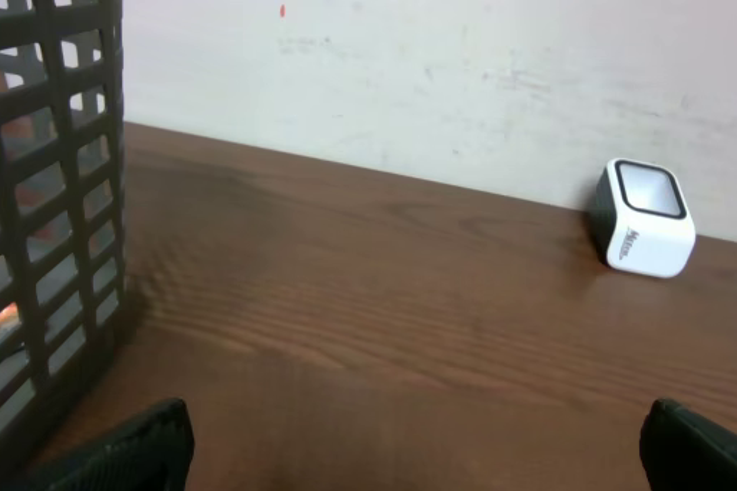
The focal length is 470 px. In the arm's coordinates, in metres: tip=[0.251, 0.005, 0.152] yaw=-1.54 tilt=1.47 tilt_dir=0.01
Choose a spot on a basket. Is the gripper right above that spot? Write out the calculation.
Basket: pixel (17, 371)
Where the gripper would land: below the picture
Offset right in the picture ~ -0.154 m
Offset up in the picture ~ 0.080 m
Picture right, in the arm's axes = (cos(yaw), sin(yaw)) = (cos(-1.54), sin(-1.54)) = (0.031, -1.000)
Picture up, in the arm's axes = (-sin(yaw), cos(yaw)) = (1.000, 0.031)
Move = offset right * picture right + offset up * picture up = -0.154 * (0.031, -1.000) + 0.080 * (1.000, 0.031) = (0.075, 0.156) m
Goal = tip + move = (0.251, 0.005) + (0.075, 0.156) = (0.326, 0.161) m
Distance to move = sqrt(0.075**2 + 0.156**2) = 0.173 m
Lined up (within 0.02 m)? 0.173 >= 0.02, so no
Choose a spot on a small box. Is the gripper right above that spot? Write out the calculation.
Small box: pixel (644, 230)
Where the gripper would land: below the picture
Offset right in the picture ~ 0.252 m
Offset up in the picture ~ 0.343 m
Picture right, in the arm's axes = (cos(yaw), sin(yaw)) = (cos(-1.54), sin(-1.54)) = (0.031, -1.000)
Picture up, in the arm's axes = (-sin(yaw), cos(yaw)) = (1.000, 0.031)
Move = offset right * picture right + offset up * picture up = 0.252 * (0.031, -1.000) + 0.343 * (1.000, 0.031) = (0.351, -0.241) m
Goal = tip + move = (0.251, 0.005) + (0.351, -0.241) = (0.602, -0.236) m
Distance to move = sqrt(0.351**2 + (-0.241)**2) = 0.426 m
Lined up (within 0.02 m)? 0.426 >= 0.02, so no
